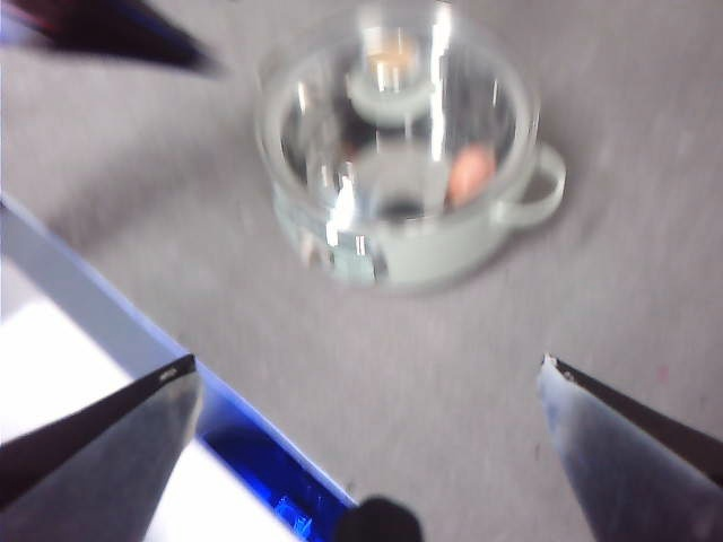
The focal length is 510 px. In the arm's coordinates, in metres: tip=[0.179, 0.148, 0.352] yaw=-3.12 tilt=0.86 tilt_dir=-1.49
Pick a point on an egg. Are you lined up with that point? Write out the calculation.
Egg: pixel (476, 164)
Spot straight below the gripper: (388, 489)
Error right in the picture ≈ 0.083 m
Error up in the picture ≈ 0.267 m
Picture right, in the arm's axes = (cos(yaw), sin(yaw)) = (cos(-3.12), sin(-3.12)) = (-1.000, -0.022)
Picture up, in the arm's axes = (-sin(yaw), cos(yaw)) = (0.022, -1.000)
Move = error right × picture right + error up × picture up = 0.083 × (-1.000, -0.022) + 0.267 × (0.022, -1.000) = (-0.077, -0.269) m
Target = tip + move = (0.179, 0.148) + (-0.077, -0.269) = (0.102, -0.121) m
Distance to move = √((-0.077)² + (-0.269)²) = 0.280 m
Lined up (within 0.02 m)? 0.280 ≥ 0.02, so no
